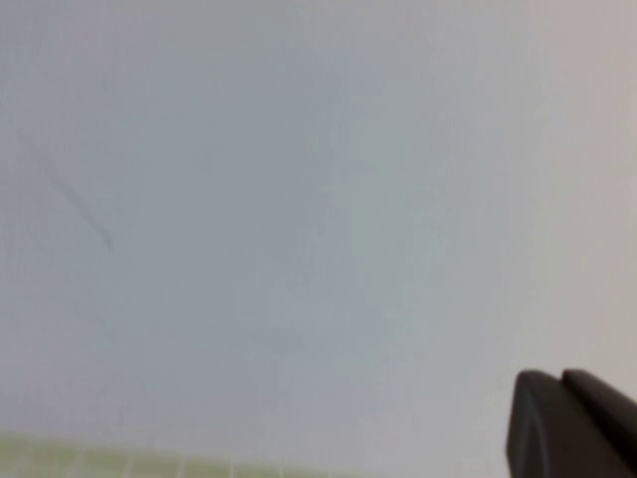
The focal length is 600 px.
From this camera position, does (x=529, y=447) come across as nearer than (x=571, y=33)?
Yes

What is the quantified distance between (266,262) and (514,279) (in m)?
0.148

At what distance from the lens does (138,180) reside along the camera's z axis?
0.320m

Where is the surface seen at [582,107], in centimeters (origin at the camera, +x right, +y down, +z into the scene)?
(14.7, -8.0, 33.7)

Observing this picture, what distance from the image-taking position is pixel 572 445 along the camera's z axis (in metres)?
0.087

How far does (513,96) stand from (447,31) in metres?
0.051

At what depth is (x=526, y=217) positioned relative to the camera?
0.351 m

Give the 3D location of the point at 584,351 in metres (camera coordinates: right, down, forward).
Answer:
(0.168, 0.062, 0.382)

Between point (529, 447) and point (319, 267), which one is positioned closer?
point (529, 447)

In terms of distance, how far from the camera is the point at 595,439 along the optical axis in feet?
0.291

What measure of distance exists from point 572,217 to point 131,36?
0.261 m

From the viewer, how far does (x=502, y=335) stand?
1.218 feet

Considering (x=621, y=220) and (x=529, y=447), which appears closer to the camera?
(x=529, y=447)

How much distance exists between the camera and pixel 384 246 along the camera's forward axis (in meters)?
0.346

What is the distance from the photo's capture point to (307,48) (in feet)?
1.016

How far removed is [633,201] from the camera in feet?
1.170

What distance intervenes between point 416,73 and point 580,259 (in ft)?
0.493

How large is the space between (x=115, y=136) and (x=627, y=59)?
10.90 inches

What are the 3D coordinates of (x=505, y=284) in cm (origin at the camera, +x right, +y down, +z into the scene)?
(11.2, 1.9, 36.2)

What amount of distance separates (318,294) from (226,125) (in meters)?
0.108

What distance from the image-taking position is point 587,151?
13.57 inches
